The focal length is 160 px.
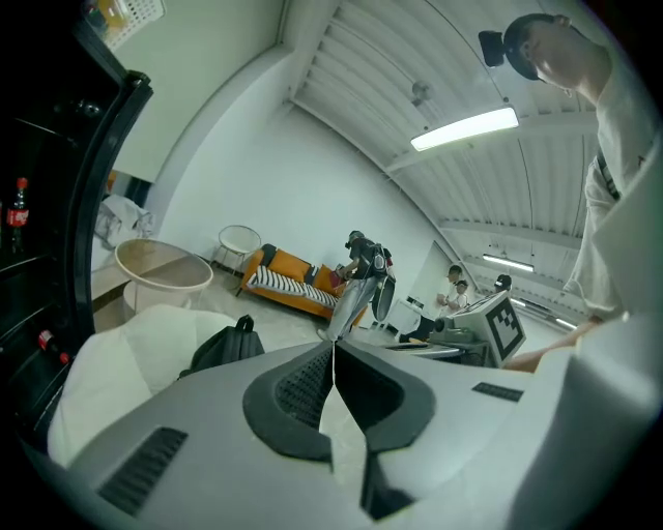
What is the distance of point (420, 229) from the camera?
126.17 inches

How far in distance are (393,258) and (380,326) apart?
1.570 metres

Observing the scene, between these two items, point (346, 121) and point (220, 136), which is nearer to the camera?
point (220, 136)

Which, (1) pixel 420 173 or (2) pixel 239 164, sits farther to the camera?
(1) pixel 420 173

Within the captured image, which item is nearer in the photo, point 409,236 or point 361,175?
point 361,175

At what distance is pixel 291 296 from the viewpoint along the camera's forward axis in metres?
1.788

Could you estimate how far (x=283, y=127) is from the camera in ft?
6.076

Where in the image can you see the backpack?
(223, 348)

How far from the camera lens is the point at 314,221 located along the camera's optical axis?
2.354m

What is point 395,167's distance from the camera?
7.403 feet

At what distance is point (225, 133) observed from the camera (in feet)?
5.042

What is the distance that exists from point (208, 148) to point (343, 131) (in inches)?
78.25

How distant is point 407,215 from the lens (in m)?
2.987

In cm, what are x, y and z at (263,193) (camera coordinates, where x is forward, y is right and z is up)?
(200.0, -97.6, 100.3)

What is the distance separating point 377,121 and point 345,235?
182.5 cm

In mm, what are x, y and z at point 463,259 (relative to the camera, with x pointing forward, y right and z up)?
(3958, 3985, 136)

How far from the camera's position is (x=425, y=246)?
3393mm

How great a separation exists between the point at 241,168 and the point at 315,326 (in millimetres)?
2388
